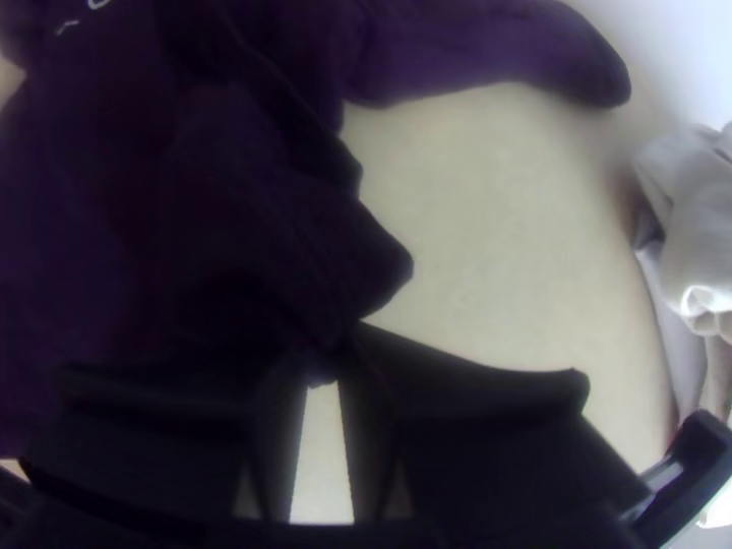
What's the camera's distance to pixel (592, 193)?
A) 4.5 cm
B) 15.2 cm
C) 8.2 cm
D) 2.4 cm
B
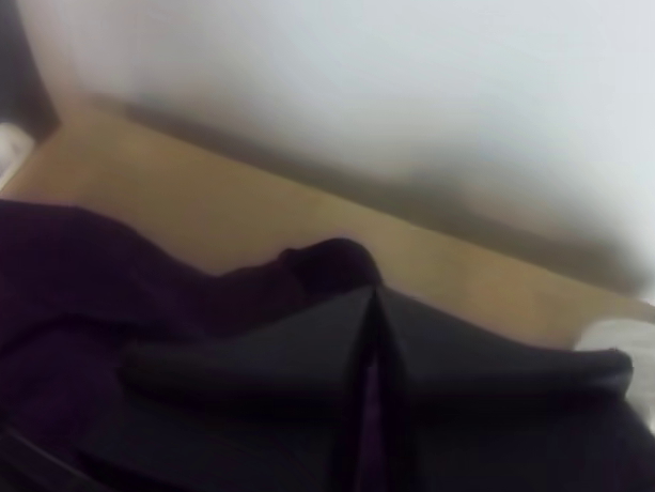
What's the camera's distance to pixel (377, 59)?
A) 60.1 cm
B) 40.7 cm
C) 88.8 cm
B
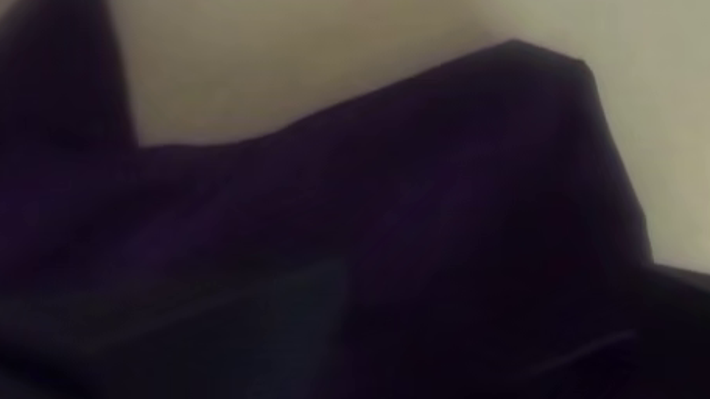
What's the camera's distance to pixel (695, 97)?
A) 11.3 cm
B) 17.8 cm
B
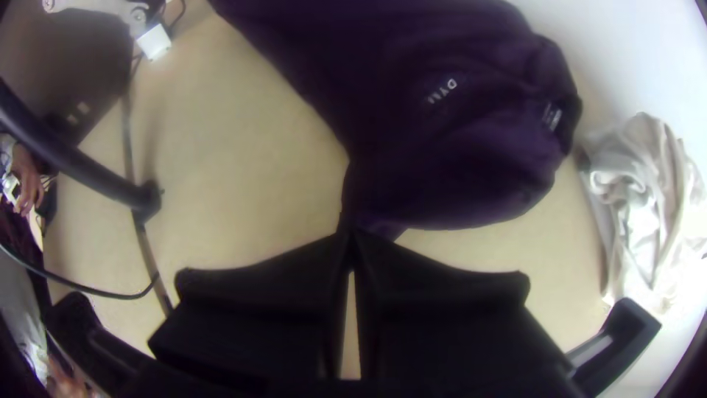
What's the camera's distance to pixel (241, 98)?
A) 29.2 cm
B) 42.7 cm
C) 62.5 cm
A
